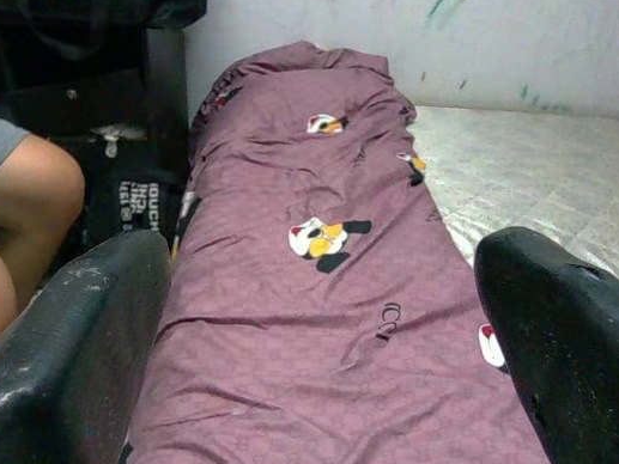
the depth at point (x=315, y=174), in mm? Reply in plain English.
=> Relative to the camera, point (x=315, y=174) sits at a depth of 905 mm.
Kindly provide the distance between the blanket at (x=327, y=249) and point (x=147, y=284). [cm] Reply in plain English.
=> Between the blanket at (x=327, y=249) and point (x=147, y=284), the distance is 65.5 cm.
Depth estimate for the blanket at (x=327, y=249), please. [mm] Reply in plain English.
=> From the lens, the blanket at (x=327, y=249) is about 742 mm away.
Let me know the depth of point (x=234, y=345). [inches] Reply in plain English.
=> The distance from the camera to point (x=234, y=345) is 22.5 in.
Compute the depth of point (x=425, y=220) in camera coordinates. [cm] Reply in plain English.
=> The distance between the lens and point (x=425, y=220) is 82.4 cm.
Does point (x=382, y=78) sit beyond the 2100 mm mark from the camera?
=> No
